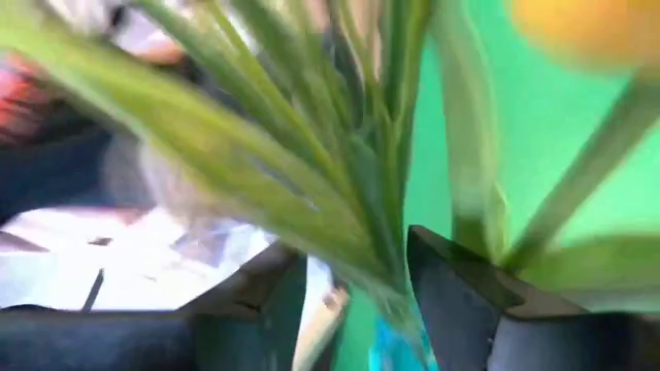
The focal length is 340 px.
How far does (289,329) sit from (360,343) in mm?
262

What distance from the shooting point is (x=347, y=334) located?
317mm

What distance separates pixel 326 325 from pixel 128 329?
0.32m

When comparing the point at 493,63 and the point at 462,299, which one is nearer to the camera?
the point at 462,299

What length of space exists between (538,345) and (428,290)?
4.5cm

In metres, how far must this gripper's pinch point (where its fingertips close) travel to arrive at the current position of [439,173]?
0.25

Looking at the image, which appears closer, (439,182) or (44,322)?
(44,322)

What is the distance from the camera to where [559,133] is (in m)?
0.30

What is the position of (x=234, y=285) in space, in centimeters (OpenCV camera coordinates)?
(-1.8, 1.9, 6.5)

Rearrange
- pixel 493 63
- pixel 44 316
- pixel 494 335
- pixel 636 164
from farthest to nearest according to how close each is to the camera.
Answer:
pixel 493 63, pixel 636 164, pixel 494 335, pixel 44 316

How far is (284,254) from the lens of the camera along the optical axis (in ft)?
0.27

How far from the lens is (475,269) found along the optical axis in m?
0.07

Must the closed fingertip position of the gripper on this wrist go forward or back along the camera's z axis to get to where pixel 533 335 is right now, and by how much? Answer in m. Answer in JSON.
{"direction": "back", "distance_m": 0.055}

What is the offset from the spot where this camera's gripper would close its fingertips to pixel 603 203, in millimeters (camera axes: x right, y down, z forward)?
(213, -4, 160)

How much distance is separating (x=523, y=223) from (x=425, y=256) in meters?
0.24

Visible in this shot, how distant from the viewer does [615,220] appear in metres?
0.26

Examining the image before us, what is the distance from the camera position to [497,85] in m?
0.35

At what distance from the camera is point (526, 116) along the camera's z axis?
32.2 centimetres

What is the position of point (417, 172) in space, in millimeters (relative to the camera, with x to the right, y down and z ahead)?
(93, -13, 350)

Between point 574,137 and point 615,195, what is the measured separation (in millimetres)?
60

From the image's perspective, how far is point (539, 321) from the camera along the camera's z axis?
0.173 ft

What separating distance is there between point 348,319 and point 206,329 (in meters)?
0.31

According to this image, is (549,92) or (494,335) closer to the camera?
(494,335)

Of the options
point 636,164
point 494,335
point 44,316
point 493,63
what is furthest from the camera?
point 493,63

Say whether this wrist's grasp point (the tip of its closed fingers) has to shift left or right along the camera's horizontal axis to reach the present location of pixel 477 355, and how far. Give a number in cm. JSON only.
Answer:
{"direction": "right", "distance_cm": 2.2}

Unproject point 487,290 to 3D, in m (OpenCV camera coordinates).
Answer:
(0.032, 0.021, 0.067)

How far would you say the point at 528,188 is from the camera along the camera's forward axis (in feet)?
0.98
